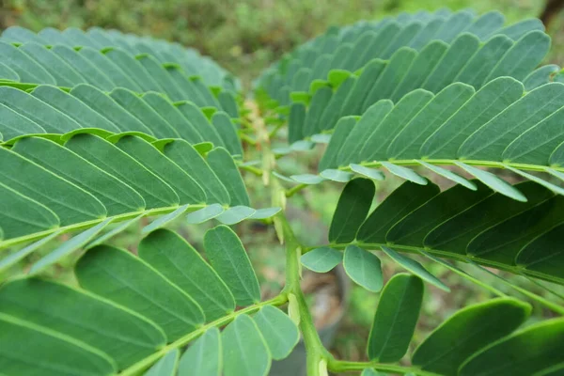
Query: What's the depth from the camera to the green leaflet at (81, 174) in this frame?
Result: Roughly 73 millimeters
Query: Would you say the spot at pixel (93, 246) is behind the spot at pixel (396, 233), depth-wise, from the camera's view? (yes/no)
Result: No
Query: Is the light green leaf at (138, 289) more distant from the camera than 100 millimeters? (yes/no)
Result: No
